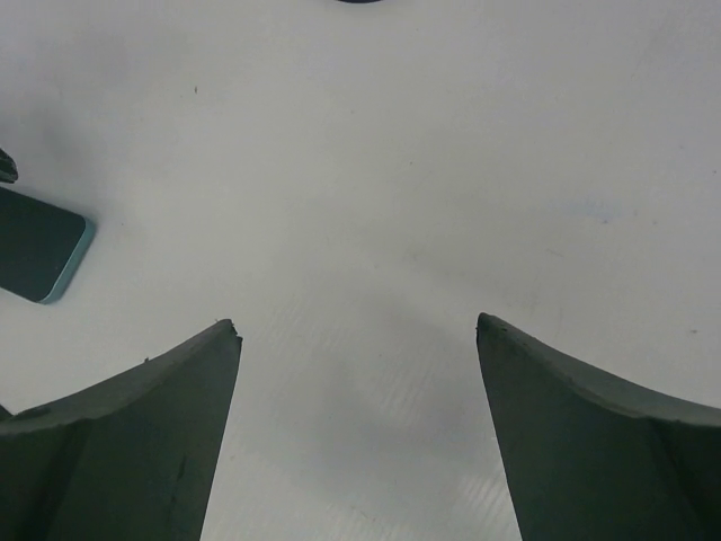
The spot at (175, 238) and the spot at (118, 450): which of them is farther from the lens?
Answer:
The spot at (175, 238).
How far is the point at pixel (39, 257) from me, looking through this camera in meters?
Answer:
0.321m.
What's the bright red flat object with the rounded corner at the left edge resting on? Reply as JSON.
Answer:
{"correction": "the flat object at the left edge is dark with a teal-ish side, not bright red", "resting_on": "pale grey-white surface"}
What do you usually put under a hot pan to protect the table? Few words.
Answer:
A trivet or heatproof mat
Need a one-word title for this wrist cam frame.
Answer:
Gripper
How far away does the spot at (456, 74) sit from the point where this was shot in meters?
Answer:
0.315m.
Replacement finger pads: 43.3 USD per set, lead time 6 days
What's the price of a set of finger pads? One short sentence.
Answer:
A set of finger pads costs 43.3 USD.
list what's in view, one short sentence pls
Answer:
Two dark gripper fingers, a pale scuffed surface, a dark flat object with a rounded corner at the left, and bits of other dark objects at the left and top edges.
